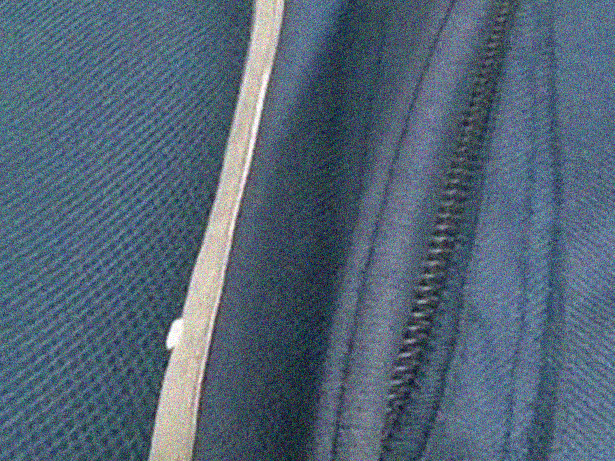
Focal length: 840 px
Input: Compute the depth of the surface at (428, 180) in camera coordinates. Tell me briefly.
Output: Around 9.2 centimetres.
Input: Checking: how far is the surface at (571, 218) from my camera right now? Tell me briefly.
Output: Approximately 13.5 centimetres.
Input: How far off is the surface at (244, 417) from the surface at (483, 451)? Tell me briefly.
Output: Roughly 3.2 centimetres.
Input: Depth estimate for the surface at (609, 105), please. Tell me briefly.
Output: Estimated at 14.8 centimetres.
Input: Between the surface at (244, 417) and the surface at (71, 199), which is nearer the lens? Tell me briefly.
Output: The surface at (244, 417) is nearer the lens.
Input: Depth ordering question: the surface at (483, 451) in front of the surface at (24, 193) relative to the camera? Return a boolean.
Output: True
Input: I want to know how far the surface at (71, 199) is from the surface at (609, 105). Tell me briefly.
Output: 9.5 centimetres or so.
